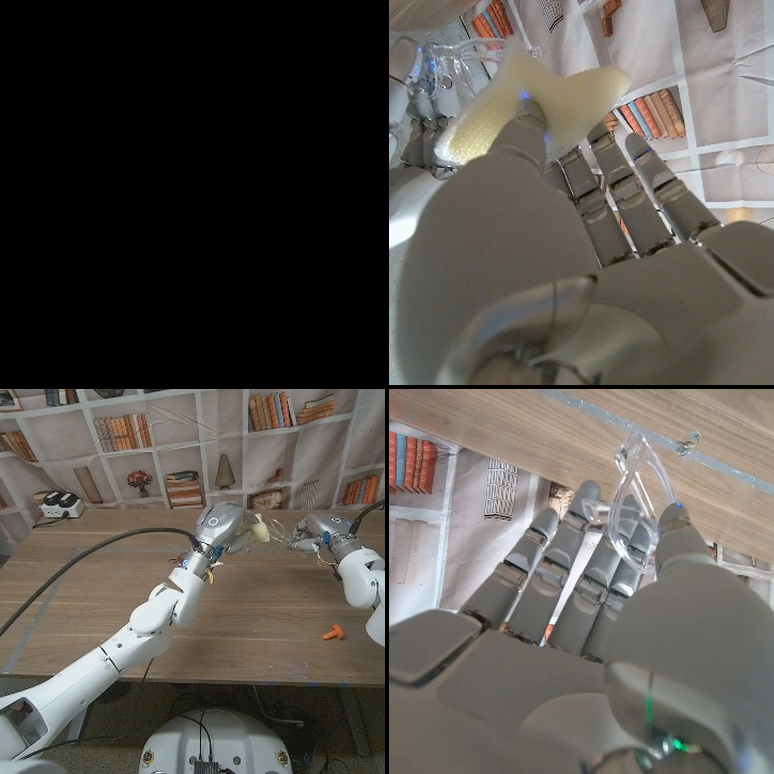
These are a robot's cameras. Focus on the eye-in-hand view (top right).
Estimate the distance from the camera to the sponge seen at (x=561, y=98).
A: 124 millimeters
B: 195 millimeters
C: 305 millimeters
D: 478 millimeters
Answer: A
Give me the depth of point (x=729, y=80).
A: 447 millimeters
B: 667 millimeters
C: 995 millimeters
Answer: A
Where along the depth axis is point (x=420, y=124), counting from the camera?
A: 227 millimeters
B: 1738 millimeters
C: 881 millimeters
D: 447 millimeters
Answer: A
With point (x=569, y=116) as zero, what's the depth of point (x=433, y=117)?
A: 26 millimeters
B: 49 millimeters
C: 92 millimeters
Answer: C
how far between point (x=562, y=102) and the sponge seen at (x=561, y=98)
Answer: 2 millimeters
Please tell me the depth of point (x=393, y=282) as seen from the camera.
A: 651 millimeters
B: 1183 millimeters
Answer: A
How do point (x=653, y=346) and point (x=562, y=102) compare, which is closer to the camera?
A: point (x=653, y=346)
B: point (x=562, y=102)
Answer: A
